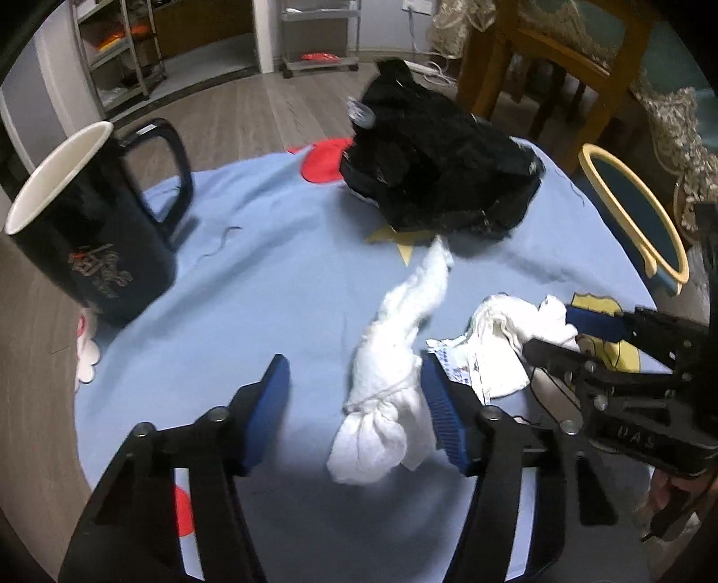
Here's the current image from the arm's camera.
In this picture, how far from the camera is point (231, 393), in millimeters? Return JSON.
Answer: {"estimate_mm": 130}
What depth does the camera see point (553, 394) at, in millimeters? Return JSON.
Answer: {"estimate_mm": 136}
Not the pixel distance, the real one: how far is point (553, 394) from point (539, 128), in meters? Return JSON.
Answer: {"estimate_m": 1.058}
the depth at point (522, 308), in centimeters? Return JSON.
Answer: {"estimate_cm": 15.4}
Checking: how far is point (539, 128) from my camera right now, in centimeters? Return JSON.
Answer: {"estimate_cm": 72.1}
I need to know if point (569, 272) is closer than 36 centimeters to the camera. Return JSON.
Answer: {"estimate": true}
